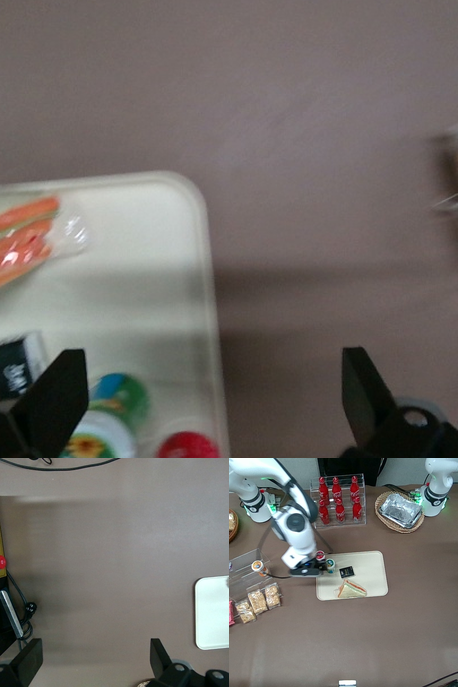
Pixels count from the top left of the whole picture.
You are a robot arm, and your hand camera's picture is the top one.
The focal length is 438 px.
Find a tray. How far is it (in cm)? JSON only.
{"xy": [139, 270], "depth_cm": 34.2}
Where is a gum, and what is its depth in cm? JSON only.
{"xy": [99, 436], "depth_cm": 26.4}
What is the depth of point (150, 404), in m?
0.344
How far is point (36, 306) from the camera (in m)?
0.340
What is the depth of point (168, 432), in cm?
34.5
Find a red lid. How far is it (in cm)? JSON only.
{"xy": [187, 454], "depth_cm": 32.1}
